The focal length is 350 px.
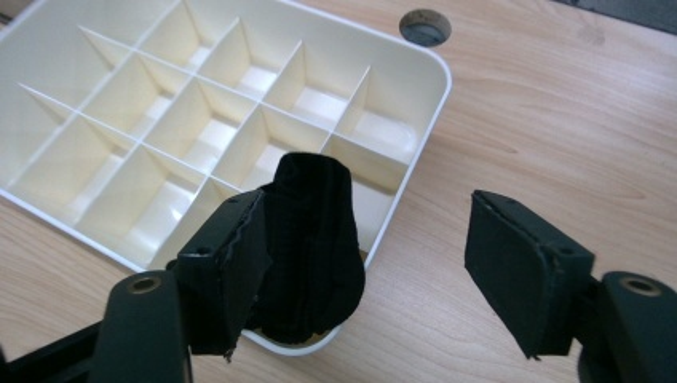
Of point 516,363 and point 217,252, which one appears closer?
point 217,252

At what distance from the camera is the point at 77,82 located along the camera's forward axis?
294 mm

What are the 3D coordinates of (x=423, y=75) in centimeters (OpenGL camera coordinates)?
(5.9, 7.9, -23.5)

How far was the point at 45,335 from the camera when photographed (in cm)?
23.5

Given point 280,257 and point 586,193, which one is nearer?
point 280,257

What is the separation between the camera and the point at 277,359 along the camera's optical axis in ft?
0.741

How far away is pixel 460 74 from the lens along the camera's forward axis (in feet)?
1.011

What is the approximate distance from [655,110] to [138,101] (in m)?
0.434

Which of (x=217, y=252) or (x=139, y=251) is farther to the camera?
(x=139, y=251)

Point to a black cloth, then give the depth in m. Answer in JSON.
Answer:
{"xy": [308, 257], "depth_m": 0.177}

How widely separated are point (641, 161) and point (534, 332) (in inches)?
11.31

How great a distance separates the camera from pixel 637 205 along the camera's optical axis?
10.18 inches

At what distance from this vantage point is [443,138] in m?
0.284

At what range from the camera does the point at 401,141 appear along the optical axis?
28.1 centimetres

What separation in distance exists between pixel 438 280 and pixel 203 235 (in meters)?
0.201

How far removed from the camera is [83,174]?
0.271m

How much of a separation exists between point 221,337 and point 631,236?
298 mm

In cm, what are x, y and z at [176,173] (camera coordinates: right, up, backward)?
(-12.5, 1.5, -26.8)
